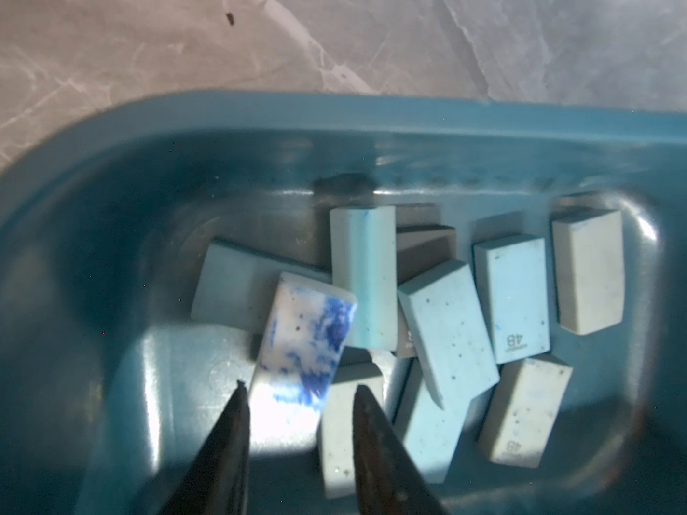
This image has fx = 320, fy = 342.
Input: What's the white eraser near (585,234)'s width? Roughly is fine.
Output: Around 3 centimeters, I'd say.
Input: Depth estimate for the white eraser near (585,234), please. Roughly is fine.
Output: The camera is 13 centimeters from the white eraser near (585,234).
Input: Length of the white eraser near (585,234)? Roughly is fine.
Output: I make the white eraser near (585,234) about 5 centimeters.
